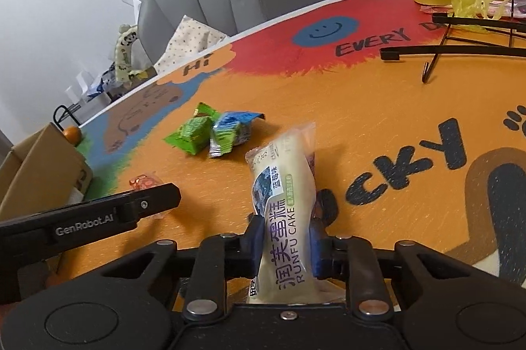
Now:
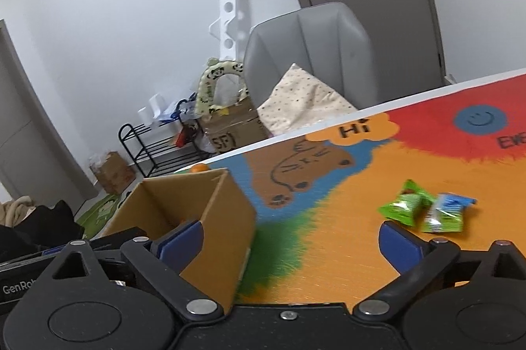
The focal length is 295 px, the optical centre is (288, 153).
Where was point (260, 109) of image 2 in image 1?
[156, 65]
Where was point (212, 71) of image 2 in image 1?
[125, 38]
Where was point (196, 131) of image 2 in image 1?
hidden
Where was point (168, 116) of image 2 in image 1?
[95, 90]
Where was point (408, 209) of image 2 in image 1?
[187, 133]
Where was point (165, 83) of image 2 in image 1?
[88, 58]
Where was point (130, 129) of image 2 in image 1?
[64, 110]
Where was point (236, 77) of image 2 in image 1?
hidden
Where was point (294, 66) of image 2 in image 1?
[185, 17]
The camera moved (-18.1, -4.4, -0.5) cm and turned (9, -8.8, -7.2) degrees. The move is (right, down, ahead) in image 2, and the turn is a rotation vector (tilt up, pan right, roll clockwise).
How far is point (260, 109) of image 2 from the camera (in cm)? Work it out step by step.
Same point in image 1: (156, 65)
Lens distortion: too large to triangulate
Depth by eye ≈ 103.3 cm
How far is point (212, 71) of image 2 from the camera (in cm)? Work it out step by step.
Same point in image 1: (125, 38)
Lens distortion: too large to triangulate
Depth by eye ≈ 156.8 cm
